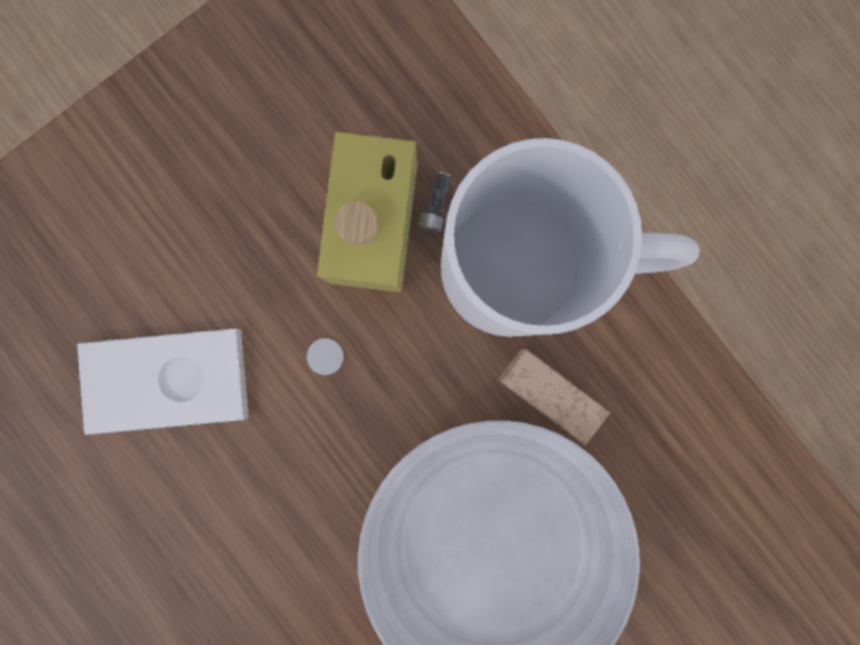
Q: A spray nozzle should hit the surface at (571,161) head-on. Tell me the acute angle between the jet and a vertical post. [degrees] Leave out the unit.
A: 90
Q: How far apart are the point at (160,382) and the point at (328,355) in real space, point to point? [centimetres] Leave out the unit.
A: 8.7
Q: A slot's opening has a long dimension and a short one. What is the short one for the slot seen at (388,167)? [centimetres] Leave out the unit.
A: 0.6
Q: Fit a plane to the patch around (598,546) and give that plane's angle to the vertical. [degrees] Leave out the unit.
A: 51
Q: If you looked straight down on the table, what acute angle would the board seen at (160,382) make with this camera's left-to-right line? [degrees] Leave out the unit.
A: 5
